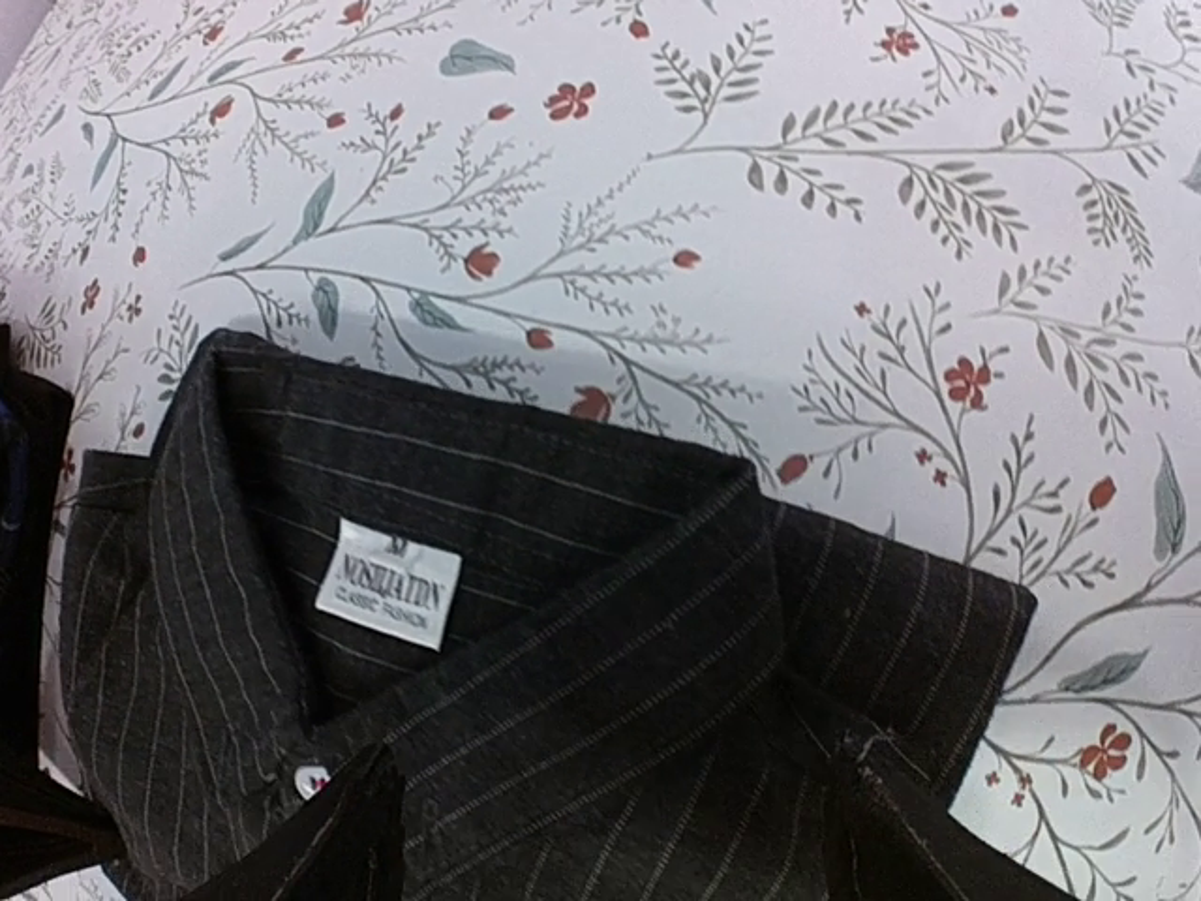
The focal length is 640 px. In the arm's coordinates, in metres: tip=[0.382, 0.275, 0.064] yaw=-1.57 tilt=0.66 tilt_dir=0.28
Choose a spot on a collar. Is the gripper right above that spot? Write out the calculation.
Collar: at (620, 620)
Spot straight below the gripper: (628, 750)
Error right in the picture ≈ 0.000 m
Error up in the picture ≈ 0.025 m
Picture right, in the arm's axes = (cos(yaw), sin(yaw)) = (cos(-1.57), sin(-1.57)) = (0.001, -1.000)
Picture up, in the arm's axes = (-sin(yaw), cos(yaw)) = (1.000, 0.001)
Move = error right × picture right + error up × picture up = 0.000 × (0.001, -1.000) + 0.025 × (1.000, 0.001) = (0.025, 0.000) m
Target = tip + move = (0.382, 0.275) + (0.025, 0.000) = (0.407, 0.275) m
Length of the move = √(0.025² + 0.000²) = 0.025 m
Lined up (within 0.02 m)? 0.025 ≥ 0.02, so no
